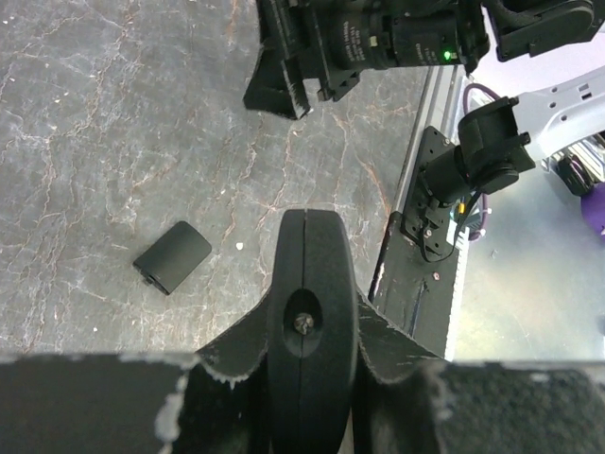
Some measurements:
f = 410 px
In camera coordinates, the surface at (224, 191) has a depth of 396 mm.
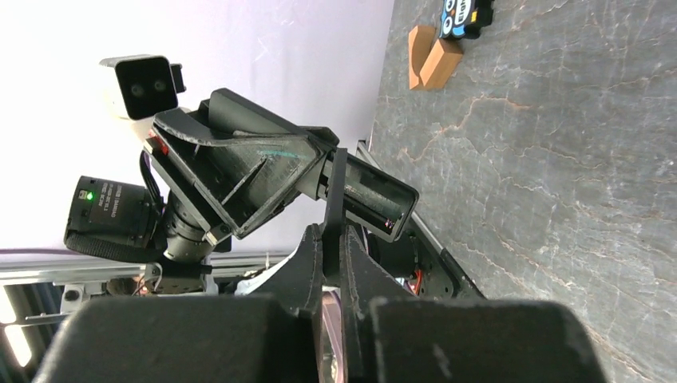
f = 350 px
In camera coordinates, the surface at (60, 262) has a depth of 685 mm.
